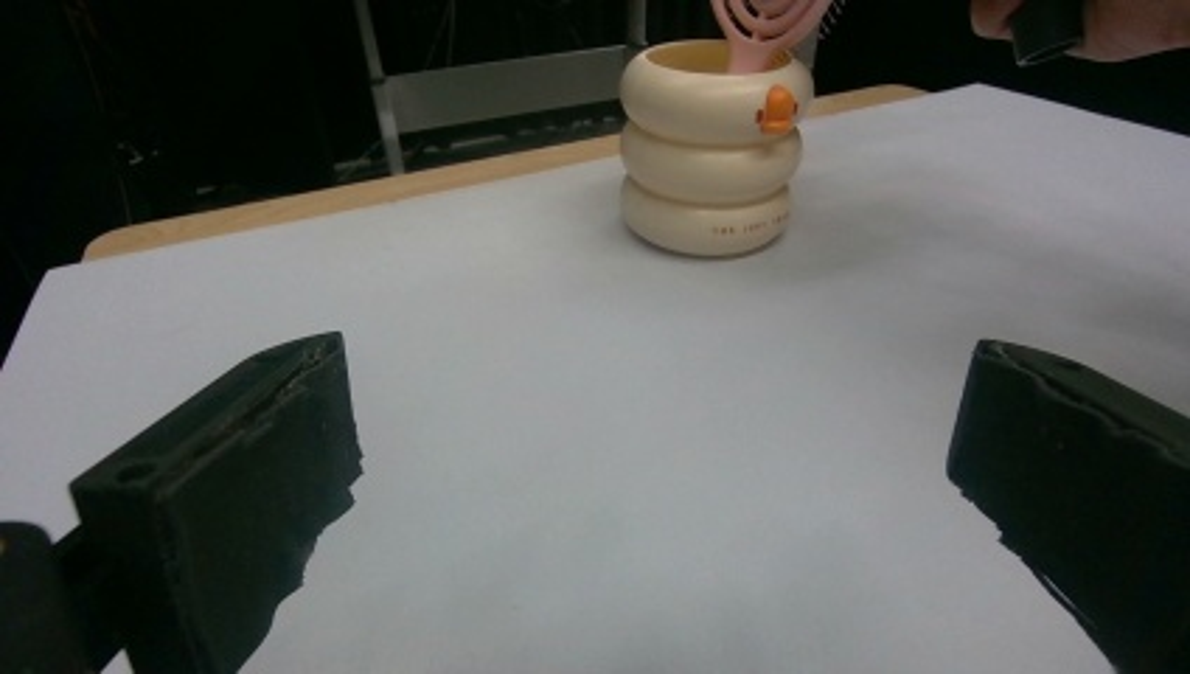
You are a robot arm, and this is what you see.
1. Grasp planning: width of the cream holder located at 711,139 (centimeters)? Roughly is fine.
10 centimeters
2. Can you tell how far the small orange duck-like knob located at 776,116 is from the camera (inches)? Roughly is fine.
12 inches
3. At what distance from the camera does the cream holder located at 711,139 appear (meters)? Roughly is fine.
0.31 meters
